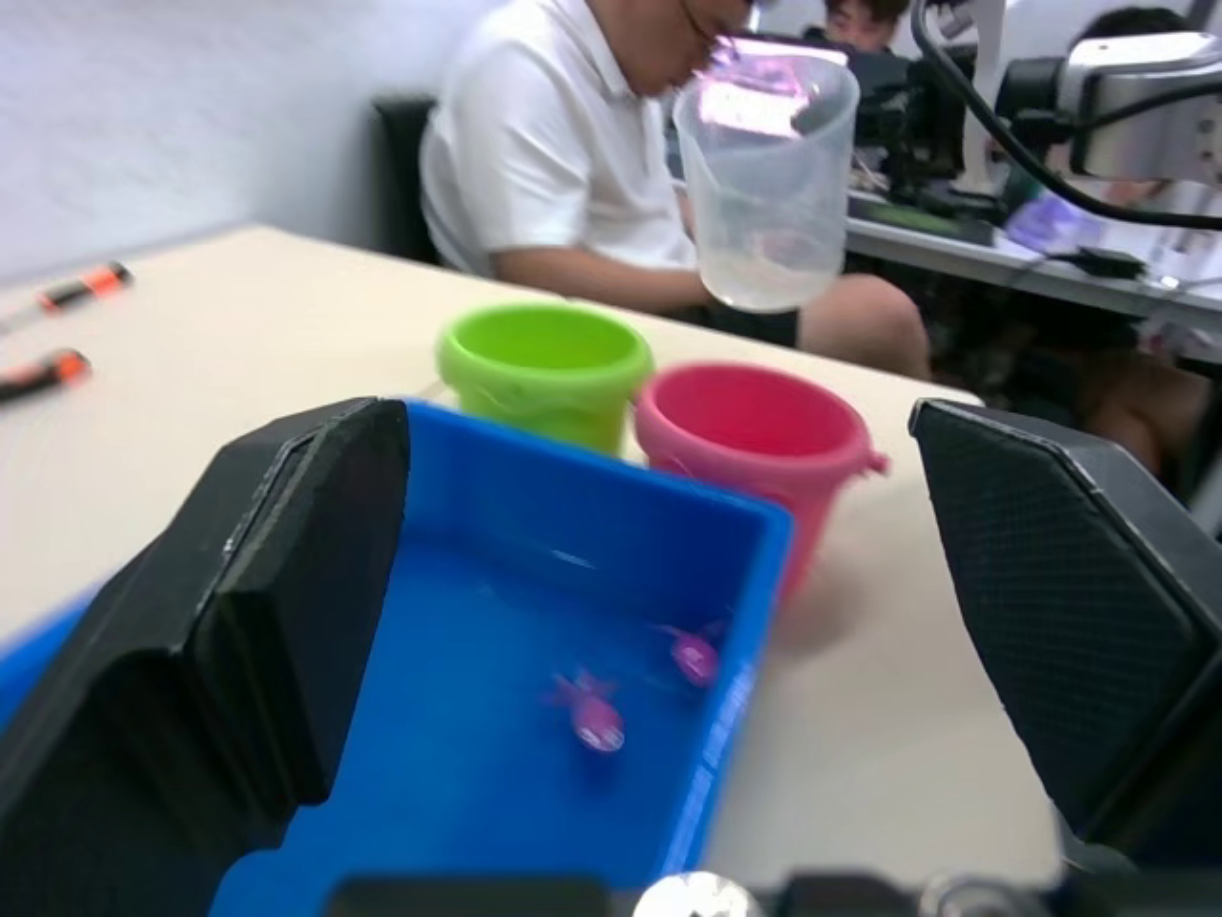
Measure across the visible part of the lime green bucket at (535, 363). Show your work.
True size ≈ 10.2 cm
Edges: (444, 335), (632, 393)
Apparent size = √((632 - 444)² + (393 - 335)²) = 197 px
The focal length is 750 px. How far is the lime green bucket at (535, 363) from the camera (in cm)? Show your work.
Depth = focal length × true size / apparent size = 750 × 10.2 / 197 = 38.8 cm
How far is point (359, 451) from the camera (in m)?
0.078
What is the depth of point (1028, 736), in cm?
7.5
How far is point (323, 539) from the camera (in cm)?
6.7
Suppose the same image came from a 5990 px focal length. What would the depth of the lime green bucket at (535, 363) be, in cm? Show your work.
Depth = focal length × true size / apparent size = 5990 × 10.2 / 197 = 310.1 cm
